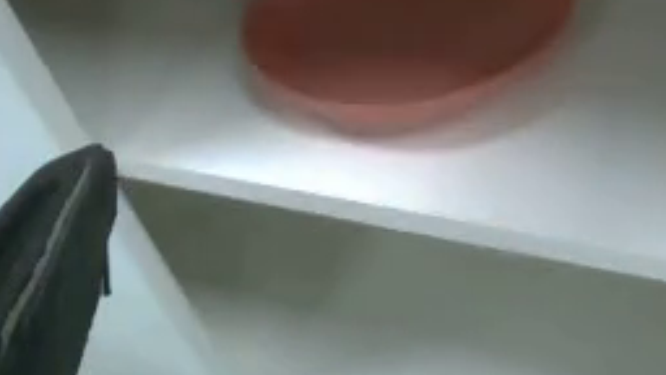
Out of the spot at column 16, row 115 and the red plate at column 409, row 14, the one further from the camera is the red plate at column 409, row 14.
